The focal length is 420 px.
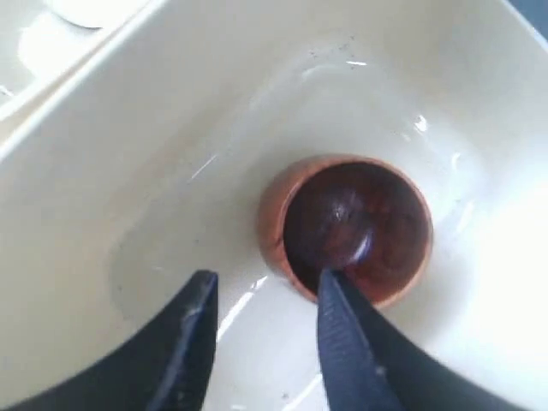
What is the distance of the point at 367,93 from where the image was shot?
241 mm

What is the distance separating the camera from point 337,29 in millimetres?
225

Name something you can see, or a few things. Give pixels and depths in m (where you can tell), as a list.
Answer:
- bin floor (171, 223): 0.232 m
- wooden cup (355, 225)

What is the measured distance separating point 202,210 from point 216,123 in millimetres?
48

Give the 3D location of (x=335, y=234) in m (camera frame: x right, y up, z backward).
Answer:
(0.032, -0.024, -0.218)

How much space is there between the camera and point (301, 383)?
23.8cm

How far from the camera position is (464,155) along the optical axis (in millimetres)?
238

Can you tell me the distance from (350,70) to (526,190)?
0.357 feet

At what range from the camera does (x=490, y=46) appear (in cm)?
18.4

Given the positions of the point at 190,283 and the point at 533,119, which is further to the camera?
the point at 533,119

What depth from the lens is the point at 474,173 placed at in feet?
0.773

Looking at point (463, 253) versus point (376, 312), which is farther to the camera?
point (463, 253)

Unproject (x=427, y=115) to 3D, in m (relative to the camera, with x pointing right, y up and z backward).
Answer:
(0.088, 0.041, -0.242)

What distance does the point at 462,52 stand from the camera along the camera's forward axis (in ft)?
0.647

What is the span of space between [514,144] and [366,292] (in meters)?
0.105

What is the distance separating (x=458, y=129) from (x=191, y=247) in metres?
0.161

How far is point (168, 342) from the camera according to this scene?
7.9 cm

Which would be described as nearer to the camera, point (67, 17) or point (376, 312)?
point (376, 312)
